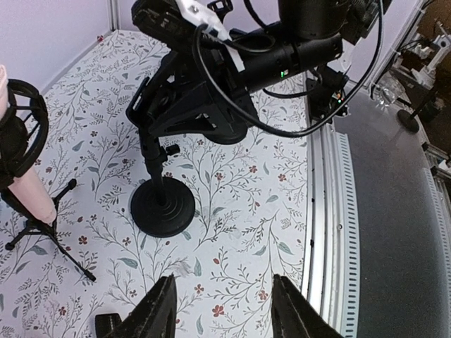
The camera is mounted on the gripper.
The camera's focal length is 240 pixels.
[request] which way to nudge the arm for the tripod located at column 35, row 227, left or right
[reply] left
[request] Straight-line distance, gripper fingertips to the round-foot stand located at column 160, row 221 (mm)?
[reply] roughly 303 mm
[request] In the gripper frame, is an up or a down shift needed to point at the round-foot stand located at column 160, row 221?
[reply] down
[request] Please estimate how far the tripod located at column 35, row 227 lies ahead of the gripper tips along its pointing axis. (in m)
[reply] roughly 0.15 m
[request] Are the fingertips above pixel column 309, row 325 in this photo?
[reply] yes
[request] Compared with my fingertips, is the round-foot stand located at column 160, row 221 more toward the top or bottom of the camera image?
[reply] top
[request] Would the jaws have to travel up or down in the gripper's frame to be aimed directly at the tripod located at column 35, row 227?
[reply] down
